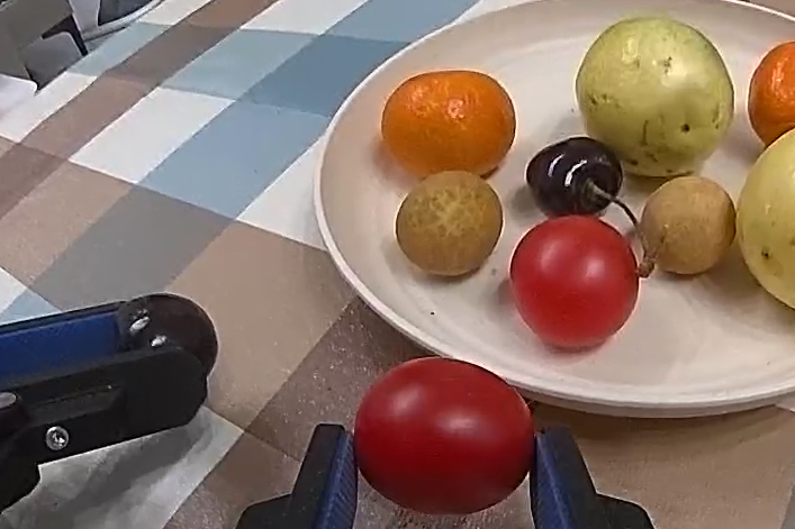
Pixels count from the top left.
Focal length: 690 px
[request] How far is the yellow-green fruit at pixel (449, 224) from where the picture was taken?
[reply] Around 20.0 cm.
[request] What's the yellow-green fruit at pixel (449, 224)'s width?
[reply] roughly 3.3 cm
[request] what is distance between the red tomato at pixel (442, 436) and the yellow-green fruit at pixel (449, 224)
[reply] Roughly 8.8 cm.
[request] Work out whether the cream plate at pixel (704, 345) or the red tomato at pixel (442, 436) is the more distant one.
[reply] It would be the cream plate.
